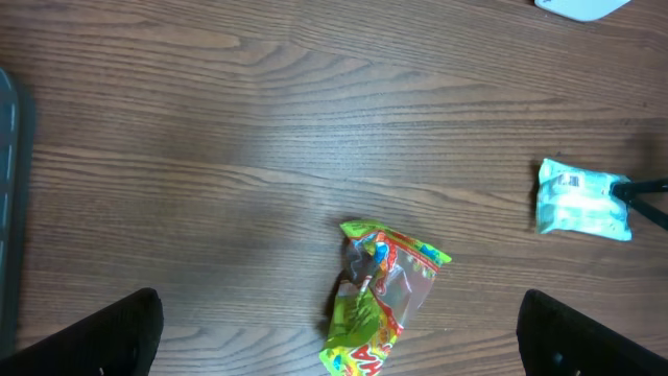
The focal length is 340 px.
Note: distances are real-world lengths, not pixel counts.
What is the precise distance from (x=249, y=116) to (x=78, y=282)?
0.727 ft

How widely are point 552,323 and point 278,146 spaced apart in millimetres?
292

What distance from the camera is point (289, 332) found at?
353mm

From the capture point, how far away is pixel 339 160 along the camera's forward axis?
35.1cm

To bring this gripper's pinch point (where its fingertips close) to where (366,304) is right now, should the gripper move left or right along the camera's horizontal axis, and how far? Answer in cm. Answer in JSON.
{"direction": "right", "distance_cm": 3.0}

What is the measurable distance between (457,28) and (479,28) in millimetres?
27

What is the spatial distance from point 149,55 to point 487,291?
17.13 inches

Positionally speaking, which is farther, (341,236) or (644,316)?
(644,316)

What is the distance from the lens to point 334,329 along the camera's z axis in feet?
1.069

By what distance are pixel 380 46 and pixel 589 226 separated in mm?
313

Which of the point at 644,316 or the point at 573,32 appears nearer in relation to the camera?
the point at 573,32

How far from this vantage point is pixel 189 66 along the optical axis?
1.042 feet

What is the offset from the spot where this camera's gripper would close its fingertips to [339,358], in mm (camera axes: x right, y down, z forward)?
(5, 126, 223)

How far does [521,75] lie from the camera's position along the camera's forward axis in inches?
15.19

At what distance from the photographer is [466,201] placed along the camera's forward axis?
0.382 metres

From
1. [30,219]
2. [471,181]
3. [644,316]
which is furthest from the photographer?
[644,316]

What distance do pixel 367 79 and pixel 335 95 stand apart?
0.038 m

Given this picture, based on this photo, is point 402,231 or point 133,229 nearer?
point 133,229

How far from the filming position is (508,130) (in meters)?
0.387

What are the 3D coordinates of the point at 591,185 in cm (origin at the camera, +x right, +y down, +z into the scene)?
(29.4, -0.4, 38.6)

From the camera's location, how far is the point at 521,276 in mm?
403

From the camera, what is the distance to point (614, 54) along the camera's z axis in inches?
16.10

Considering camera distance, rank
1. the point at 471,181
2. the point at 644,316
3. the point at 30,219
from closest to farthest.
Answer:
the point at 30,219 < the point at 471,181 < the point at 644,316

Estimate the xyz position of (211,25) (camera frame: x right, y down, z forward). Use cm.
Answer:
(-11.8, -15.5, 31.9)

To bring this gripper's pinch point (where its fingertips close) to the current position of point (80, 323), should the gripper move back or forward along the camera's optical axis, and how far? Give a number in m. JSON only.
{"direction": "back", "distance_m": 0.022}

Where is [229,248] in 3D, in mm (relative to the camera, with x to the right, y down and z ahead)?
(-105, 58, 335)

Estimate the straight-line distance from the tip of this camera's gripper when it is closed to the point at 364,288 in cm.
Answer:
22.2
